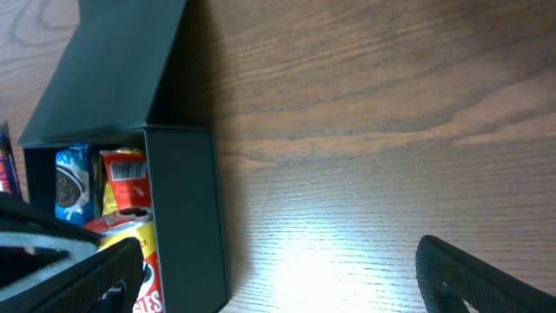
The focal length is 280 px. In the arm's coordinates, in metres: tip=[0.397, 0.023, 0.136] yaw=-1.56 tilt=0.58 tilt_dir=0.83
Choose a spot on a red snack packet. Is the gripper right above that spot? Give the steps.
Red snack packet: at (124, 160)
Going straight down, the gripper lands at: (355, 191)
Gap right in the picture: about -0.218 m
Gap up in the picture: about 0.020 m
Picture right, in the arm's axes = (cos(yaw), sin(yaw)) = (cos(-1.56), sin(-1.56)) = (0.011, -1.000)
Picture up, in the arm's axes = (-sin(yaw), cos(yaw)) = (1.000, 0.011)
Move = gap right * picture right + gap up * picture up = -0.218 * (0.011, -1.000) + 0.020 * (1.000, 0.011) = (0.018, 0.218) m
Goal = tip + move = (0.397, 0.023) + (0.018, 0.218) = (0.415, 0.241) m
Distance to move = sqrt(0.018^2 + 0.218^2) = 0.219 m
Lined up (within 0.02 m)? 0.219 >= 0.02, so no
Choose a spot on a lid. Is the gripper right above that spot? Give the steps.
Lid: at (97, 98)
Going straight down, the gripper lands at: (355, 191)
Gap right in the picture: about -0.225 m
Gap up in the picture: about 0.079 m
Picture right, in the arm's axes = (cos(yaw), sin(yaw)) = (cos(-1.56), sin(-1.56)) = (0.011, -1.000)
Picture up, in the arm's axes = (-sin(yaw), cos(yaw)) = (1.000, 0.011)
Move = gap right * picture right + gap up * picture up = -0.225 * (0.011, -1.000) + 0.079 * (1.000, 0.011) = (0.077, 0.226) m
Goal = tip + move = (0.397, 0.023) + (0.077, 0.226) = (0.474, 0.249) m
Distance to move = sqrt(0.077^2 + 0.226^2) = 0.239 m
Lined up (within 0.02 m)? 0.239 >= 0.02, so no
